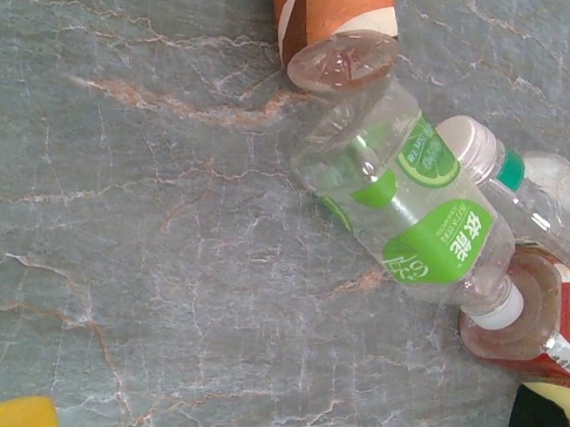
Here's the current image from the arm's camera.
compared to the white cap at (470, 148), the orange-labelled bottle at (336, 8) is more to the left in this shot.
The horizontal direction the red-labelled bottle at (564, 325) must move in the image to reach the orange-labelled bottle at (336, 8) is left.
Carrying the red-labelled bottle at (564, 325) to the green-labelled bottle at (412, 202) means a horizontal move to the left in the frame.
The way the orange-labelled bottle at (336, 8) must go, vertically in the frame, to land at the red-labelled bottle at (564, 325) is down.
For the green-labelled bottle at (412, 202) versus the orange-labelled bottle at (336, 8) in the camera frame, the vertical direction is down.
